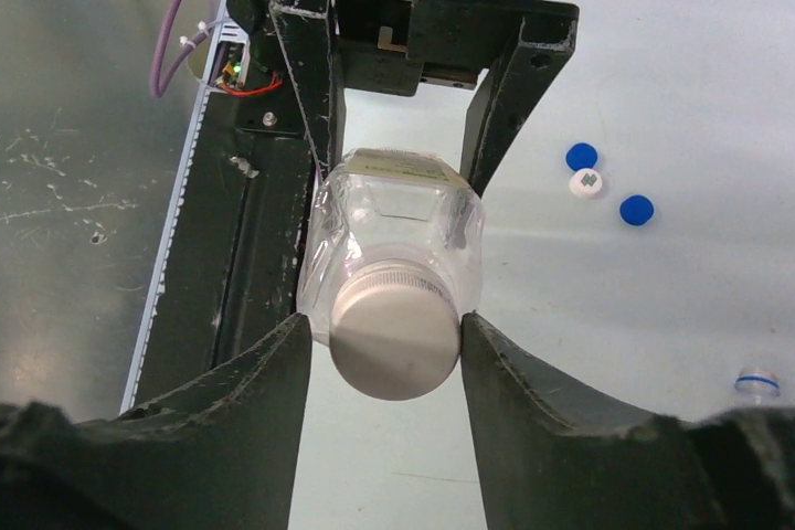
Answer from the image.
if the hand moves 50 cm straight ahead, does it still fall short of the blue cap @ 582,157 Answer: Nope
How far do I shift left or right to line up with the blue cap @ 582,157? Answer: Right by 20.6 cm
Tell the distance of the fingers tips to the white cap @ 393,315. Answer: 1.6 cm
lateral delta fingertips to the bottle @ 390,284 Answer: Right by 0.2 cm
